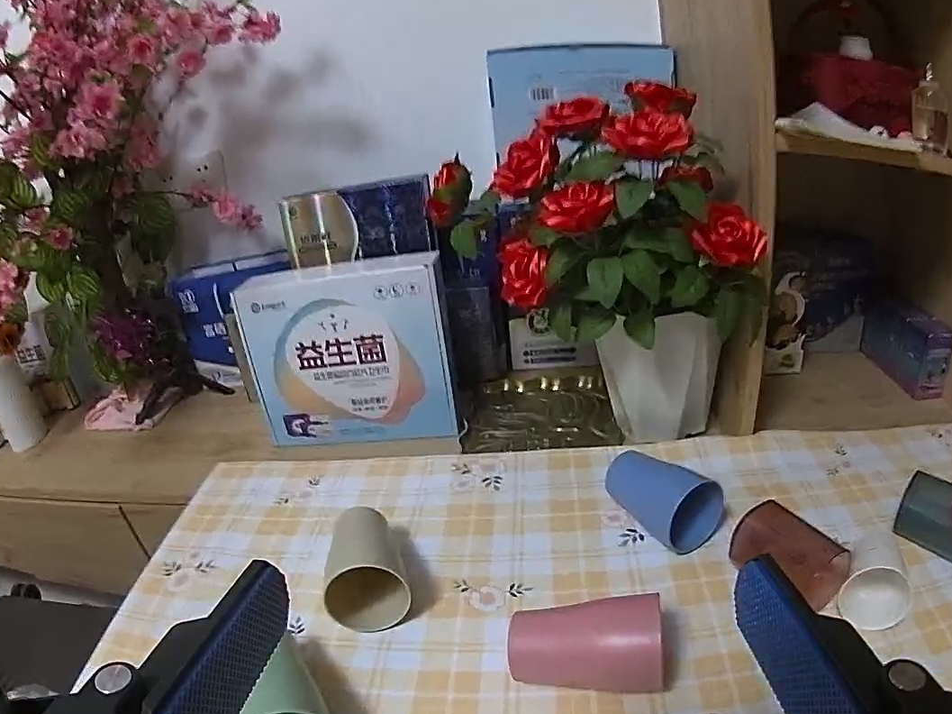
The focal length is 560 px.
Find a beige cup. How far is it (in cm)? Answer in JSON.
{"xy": [368, 598], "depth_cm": 44.3}
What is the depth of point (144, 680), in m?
0.07
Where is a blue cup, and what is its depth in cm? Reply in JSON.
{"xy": [674, 504], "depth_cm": 44.2}
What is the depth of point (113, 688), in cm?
6.1
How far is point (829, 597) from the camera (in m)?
0.38
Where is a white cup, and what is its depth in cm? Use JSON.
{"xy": [874, 598], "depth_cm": 35.5}
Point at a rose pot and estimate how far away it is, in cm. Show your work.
Pixel: (658, 390)
Endpoints: (606, 382), (715, 373)
Size in pixels = sqrt((715 - 606)^2 + (382 - 373)^2) = 109 px
Real size: about 13.0 cm
Depth = focal length * real size / size in pixels = 560 * 13.0 / 109 = 66.8 cm
